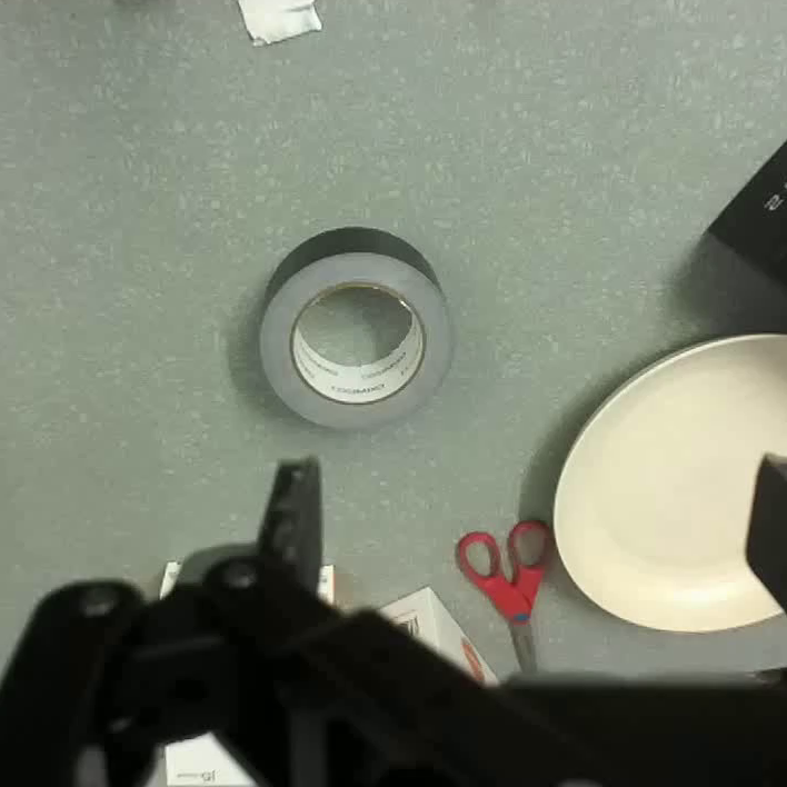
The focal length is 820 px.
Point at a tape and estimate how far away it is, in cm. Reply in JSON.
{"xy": [349, 396], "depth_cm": 52.4}
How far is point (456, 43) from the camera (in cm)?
46.2
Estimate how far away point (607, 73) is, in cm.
47.4
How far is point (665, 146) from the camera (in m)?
0.50
